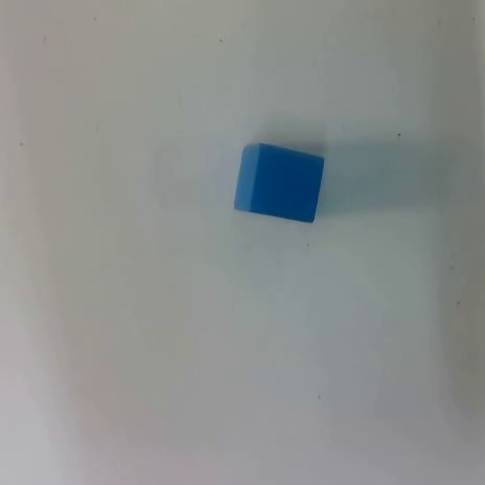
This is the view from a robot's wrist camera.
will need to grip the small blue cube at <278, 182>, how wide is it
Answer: 0.04 m
